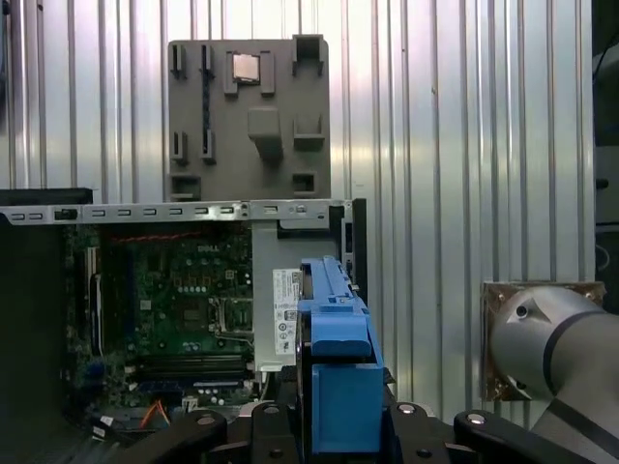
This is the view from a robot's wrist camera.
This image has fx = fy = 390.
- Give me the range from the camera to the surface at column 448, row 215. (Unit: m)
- 0.514 meters
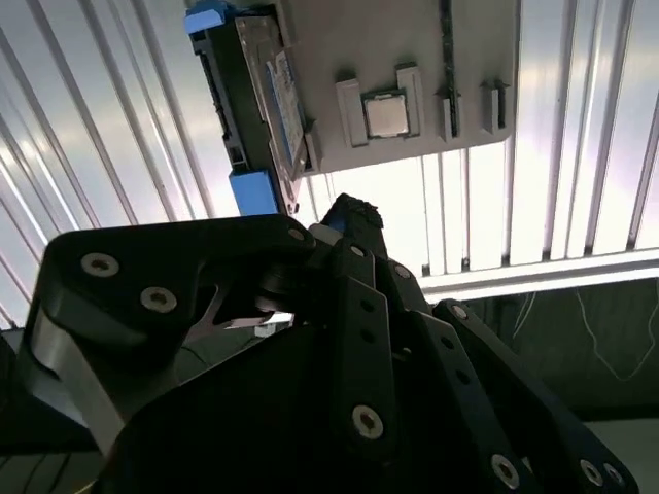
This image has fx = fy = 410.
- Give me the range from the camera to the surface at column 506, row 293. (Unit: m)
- 0.430 meters
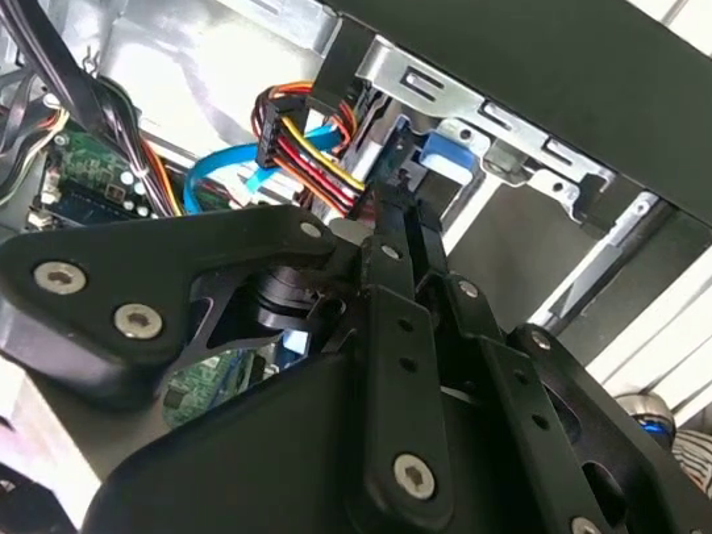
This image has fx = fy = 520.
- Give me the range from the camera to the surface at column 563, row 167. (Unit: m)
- 0.153 meters
